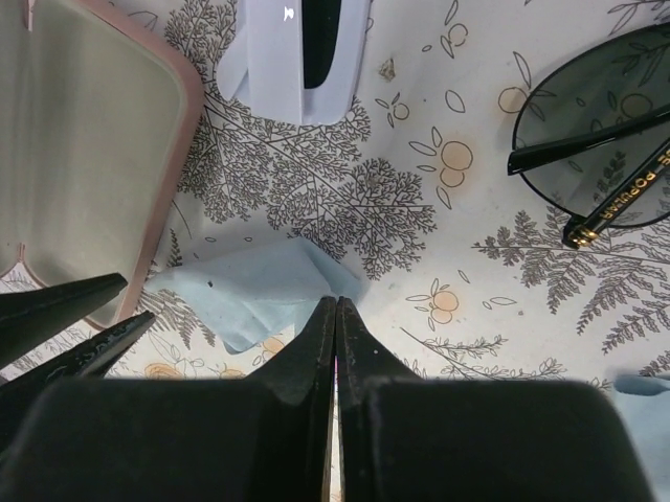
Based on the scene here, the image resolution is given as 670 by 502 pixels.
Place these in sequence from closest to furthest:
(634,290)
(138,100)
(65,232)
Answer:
(634,290), (138,100), (65,232)

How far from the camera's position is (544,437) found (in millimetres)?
30

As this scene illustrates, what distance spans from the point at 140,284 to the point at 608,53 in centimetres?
22.7

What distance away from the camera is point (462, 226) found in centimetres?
15.2

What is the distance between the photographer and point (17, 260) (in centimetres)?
23.0

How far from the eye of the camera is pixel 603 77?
0.117 meters

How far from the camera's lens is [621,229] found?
0.441 ft

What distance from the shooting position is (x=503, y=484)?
0.092 feet

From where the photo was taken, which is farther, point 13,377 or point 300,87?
point 13,377

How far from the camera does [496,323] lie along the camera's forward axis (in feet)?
0.544

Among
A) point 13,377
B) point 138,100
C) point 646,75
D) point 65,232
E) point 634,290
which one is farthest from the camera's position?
point 13,377

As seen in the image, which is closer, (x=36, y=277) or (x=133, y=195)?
(x=133, y=195)

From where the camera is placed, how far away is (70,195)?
21.4 cm

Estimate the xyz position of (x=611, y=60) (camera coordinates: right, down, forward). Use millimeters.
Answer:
(77, -55, 115)

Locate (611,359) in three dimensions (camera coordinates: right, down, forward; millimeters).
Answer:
(105, 40, 156)

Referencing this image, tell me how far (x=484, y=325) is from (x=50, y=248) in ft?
0.797

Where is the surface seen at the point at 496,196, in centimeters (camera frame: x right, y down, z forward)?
(5.5, -2.1, 14.3)

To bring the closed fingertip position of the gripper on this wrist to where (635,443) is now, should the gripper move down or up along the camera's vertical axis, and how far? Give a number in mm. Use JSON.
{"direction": "down", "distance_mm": 58}

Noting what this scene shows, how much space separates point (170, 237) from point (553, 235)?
171 mm

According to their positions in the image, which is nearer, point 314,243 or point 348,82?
point 348,82

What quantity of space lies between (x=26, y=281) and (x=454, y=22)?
0.295 metres

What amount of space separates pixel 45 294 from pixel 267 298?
0.082 m

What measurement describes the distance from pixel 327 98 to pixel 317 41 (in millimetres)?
18

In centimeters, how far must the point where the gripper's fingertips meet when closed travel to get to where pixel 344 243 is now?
3.4

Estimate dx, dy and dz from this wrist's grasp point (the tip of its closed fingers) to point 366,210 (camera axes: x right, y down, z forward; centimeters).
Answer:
(1.3, -3.7, 1.3)

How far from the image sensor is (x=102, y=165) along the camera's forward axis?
0.197 metres

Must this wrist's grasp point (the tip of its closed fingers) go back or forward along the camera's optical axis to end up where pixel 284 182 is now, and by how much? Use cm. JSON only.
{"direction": "forward", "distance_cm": 1.9}
